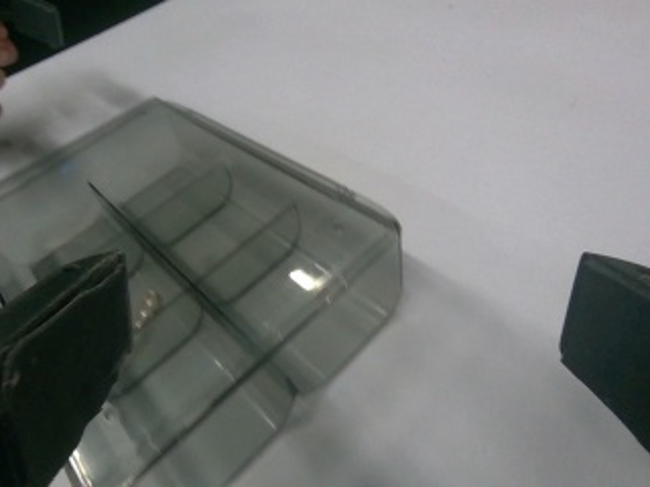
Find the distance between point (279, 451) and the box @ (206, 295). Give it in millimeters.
My estimate is 80 millimeters.
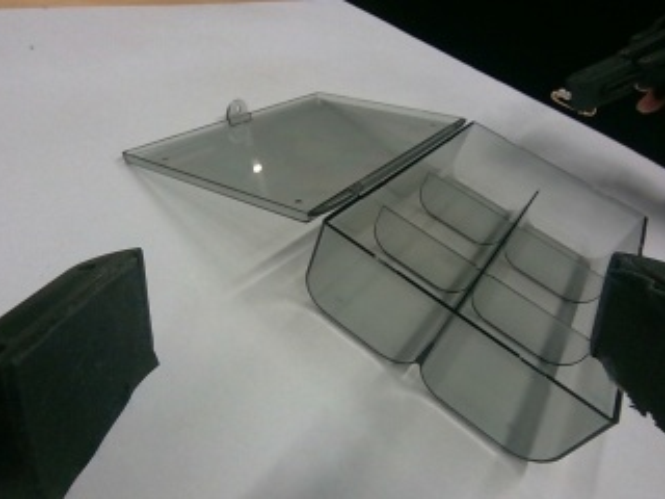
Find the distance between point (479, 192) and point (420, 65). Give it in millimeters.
My estimate is 252 millimeters.
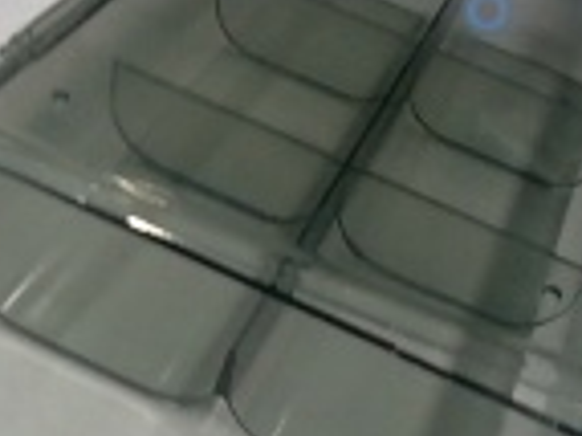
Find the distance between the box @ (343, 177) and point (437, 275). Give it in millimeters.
My estimate is 32 millimeters.
